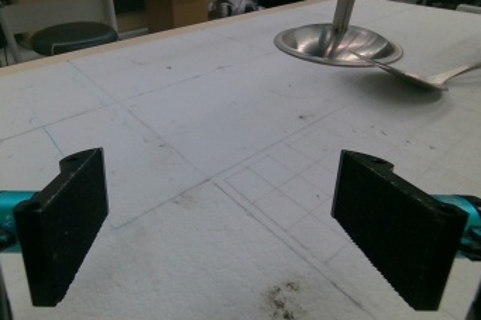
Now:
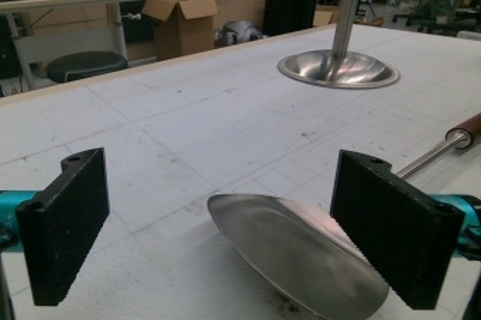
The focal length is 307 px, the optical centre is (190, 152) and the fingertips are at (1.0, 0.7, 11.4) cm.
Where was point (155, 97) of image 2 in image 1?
[143, 74]
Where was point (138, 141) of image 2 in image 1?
[123, 124]
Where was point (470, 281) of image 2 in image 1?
[473, 282]
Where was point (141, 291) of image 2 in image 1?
[123, 295]
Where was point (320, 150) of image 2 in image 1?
[319, 134]
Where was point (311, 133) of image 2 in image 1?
[309, 115]
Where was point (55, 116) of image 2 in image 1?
[34, 94]
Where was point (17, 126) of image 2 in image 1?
out of view
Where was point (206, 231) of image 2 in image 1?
[195, 227]
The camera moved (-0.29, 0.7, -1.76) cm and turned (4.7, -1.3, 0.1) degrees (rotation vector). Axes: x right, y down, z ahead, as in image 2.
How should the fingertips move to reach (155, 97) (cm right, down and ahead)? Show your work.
Match in image 1: (143, 74)
Lens distortion: small
With the camera's turn undone = (143, 74) rotated by (-4.7, 1.3, -0.1) degrees = (151, 101)
Disparity in x = 151 - 155 = -4 px, too small to triangulate
Depth ≈ 34.0 cm
Right of the camera = (x - centre x) * depth / focal length = (155 - 190) * 34.0 / 307 = -3.9 cm
Down from the camera = (y - centre y) * depth / focal length = (97 - 152) * 34.0 / 307 = -6.1 cm
Offset = (right, down, depth) - fingertips = (-3.9, -6.1, 34.0) - (1.0, 0.7, 11.4) = (-4.9, -6.8, 22.6) cm
Between the fingers? no
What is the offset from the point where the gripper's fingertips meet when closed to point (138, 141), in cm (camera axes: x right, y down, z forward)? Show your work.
Match in image 1: (123, 124)
Lens distortion: small
With the camera's turn undone = (123, 124) rotated by (-4.7, 1.3, -0.1) degrees = (130, 149)
Disparity in x = 130 - 138 = -8 px, too small to triangulate
Depth ≈ 26.2 cm
Right of the camera = (x - centre x) * depth / focal length = (138 - 190) * 26.2 / 307 = -4.4 cm
Down from the camera = (y - centre y) * depth / focal length = (141 - 152) * 26.2 / 307 = -0.9 cm
Offset = (right, down, depth) - fingertips = (-4.4, -0.9, 26.2) - (1.0, 0.7, 11.4) = (-5.4, -1.6, 14.8) cm
Between the fingers? no
